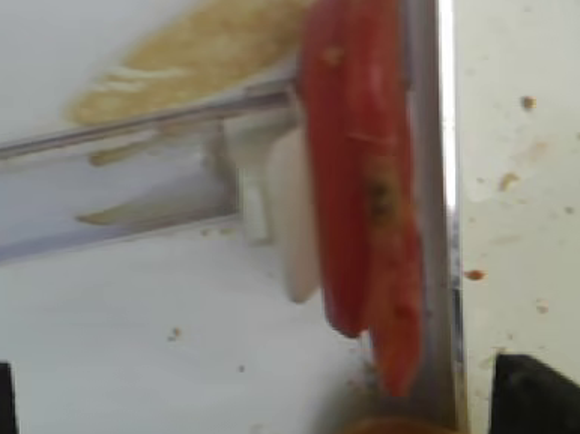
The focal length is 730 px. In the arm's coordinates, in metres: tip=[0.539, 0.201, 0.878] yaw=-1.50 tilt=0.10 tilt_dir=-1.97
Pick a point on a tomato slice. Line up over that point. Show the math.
Tomato slice: at (335, 170)
Where the gripper would land: (218, 195)
Offset right in the image ≈ 0.022 m
Offset up in the image ≈ 0.025 m
Image right, in the arm's axes = (cos(yaw), sin(yaw)) = (cos(-1.50), sin(-1.50)) = (0.071, -0.997)
Image up, in the arm's axes = (-sin(yaw), cos(yaw)) = (0.997, 0.071)
Move = offset right × image right + offset up × image up = 0.022 × (0.071, -0.997) + 0.025 × (0.997, 0.071) = (0.026, -0.020) m
Goal = tip + move = (0.539, 0.201) + (0.026, -0.020) = (0.565, 0.181) m
Length of the move = √(0.026² + (-0.020)²) = 0.033 m
Lined up before the move (within 0.02 m)? 0.033 ≥ 0.02, so no
